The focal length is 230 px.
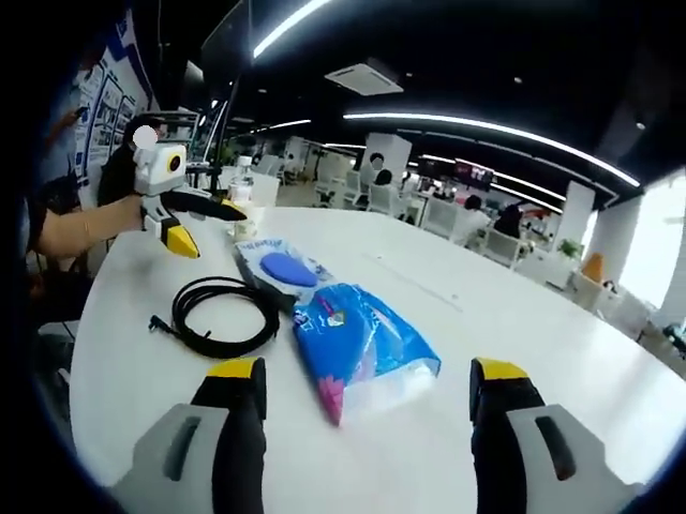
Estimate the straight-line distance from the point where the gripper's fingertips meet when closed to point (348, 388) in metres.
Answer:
0.047

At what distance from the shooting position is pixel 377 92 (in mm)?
3477

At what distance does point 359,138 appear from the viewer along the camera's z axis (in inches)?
202.83

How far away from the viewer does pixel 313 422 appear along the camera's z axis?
14.6cm

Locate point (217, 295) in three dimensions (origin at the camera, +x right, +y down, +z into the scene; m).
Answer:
(-0.195, 0.047, 0.256)

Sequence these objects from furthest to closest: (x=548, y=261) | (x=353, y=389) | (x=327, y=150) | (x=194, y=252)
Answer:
(x=327, y=150) → (x=548, y=261) → (x=194, y=252) → (x=353, y=389)

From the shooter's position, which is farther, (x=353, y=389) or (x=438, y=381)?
(x=438, y=381)

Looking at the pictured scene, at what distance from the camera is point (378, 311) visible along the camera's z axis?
20.3 cm

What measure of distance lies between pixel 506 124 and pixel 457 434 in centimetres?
458.1

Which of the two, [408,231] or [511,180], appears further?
[511,180]

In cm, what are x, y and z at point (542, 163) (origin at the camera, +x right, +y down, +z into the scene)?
(398.2, -215.3, 353.1)

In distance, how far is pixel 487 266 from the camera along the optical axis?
77.2cm

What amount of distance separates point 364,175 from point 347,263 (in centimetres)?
342.0

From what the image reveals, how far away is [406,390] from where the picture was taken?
0.169m

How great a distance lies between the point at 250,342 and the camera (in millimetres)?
192

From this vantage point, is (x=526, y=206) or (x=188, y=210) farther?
(x=526, y=206)

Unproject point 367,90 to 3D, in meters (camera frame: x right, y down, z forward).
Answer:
(0.073, -3.251, 3.472)

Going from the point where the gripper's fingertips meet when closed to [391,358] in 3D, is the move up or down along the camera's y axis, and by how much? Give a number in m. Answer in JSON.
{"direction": "down", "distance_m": 0.022}

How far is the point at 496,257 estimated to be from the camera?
2.410 metres

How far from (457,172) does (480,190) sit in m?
0.478

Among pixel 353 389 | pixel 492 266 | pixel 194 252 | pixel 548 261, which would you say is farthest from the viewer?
pixel 548 261

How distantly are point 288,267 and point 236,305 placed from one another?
116mm

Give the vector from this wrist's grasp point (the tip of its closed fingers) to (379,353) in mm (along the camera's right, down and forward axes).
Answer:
(2, 17, 38)

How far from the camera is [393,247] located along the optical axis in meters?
0.670

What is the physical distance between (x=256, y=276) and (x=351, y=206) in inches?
140.47

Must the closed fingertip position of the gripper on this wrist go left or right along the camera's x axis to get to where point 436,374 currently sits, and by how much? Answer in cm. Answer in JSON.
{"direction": "right", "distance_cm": 5.6}

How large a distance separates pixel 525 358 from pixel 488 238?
2595 mm
